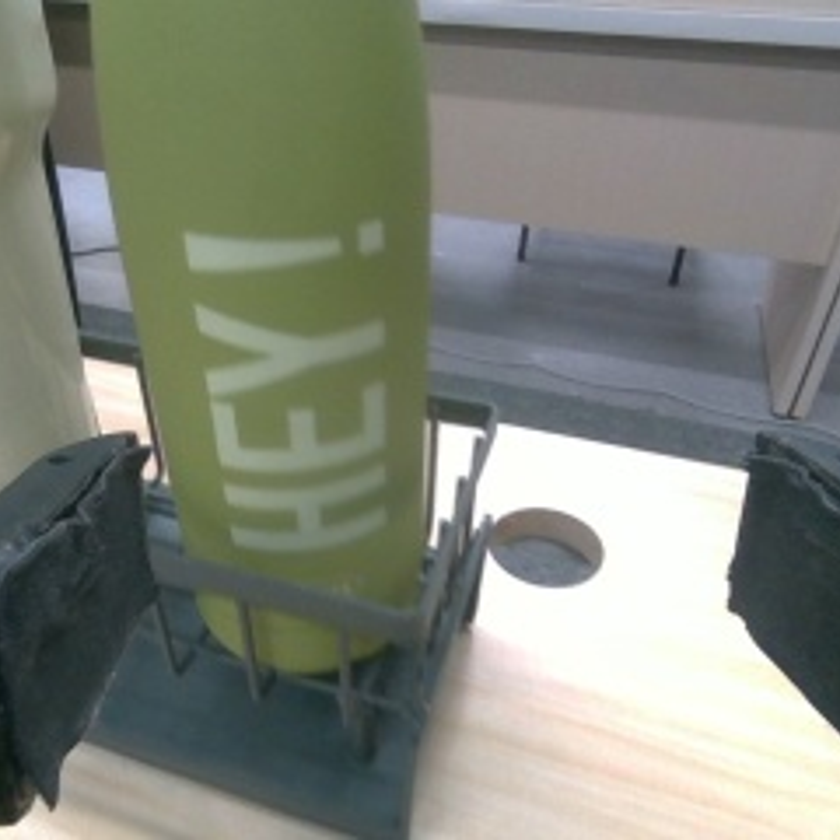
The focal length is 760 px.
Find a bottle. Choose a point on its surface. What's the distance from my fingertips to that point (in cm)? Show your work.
Where the fingertips would meet: at (430, 464), depth ≈ 11.2 cm
Bottle: at (285, 330), depth ≈ 15.2 cm
Forward = object depth − fingertip depth = 15.2 − 11.2 = 4.0 cm
Right of the fingertips ≈ -2.6 cm
Down from the fingertips ≈ -2.4 cm
Straight-line distance = √(forward² + right² + down²) = √(4.0² + (-2.6)² + (-2.4)²) = 5.3 cm
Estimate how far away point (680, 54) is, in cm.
125.0
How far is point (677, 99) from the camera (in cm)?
129.2
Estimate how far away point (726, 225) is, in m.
1.39
